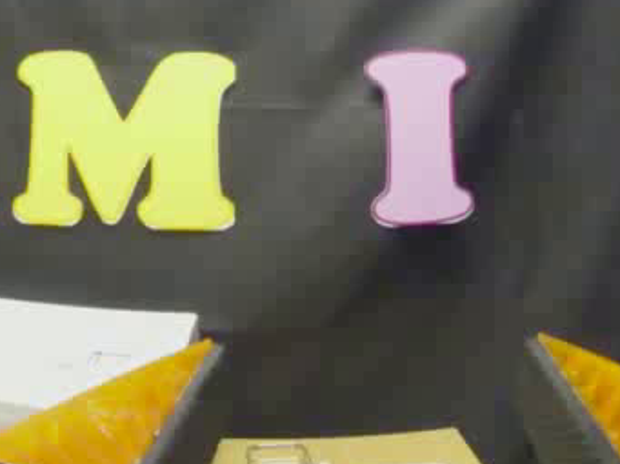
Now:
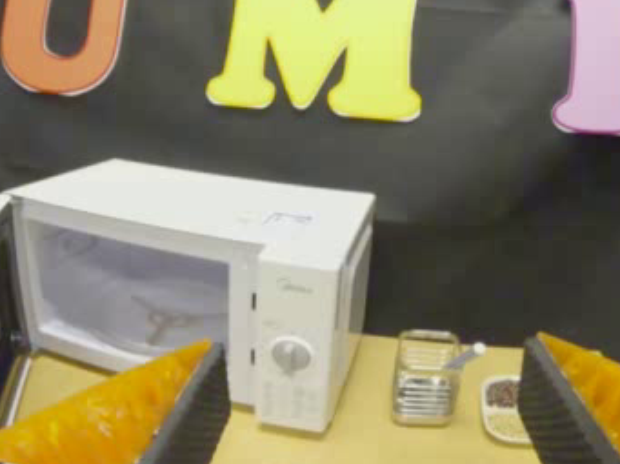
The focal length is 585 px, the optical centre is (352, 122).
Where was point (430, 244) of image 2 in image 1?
[261, 354]
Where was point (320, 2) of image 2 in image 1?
[120, 109]
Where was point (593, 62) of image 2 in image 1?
[410, 152]
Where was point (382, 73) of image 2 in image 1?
[191, 181]
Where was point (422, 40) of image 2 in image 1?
[230, 143]
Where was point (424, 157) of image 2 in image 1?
[244, 264]
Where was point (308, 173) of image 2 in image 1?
[126, 293]
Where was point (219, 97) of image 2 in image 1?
[26, 216]
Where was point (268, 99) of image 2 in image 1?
[76, 215]
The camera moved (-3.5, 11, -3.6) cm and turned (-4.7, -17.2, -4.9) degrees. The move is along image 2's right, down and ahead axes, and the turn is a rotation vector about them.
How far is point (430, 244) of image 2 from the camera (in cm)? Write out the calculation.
Match in image 1: (261, 354)
Lens distortion: too large to triangulate
Estimated depth: about 96.2 cm
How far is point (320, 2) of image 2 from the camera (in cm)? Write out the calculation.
Match in image 1: (120, 109)
Lens distortion: too large to triangulate
Estimated depth: about 97.5 cm
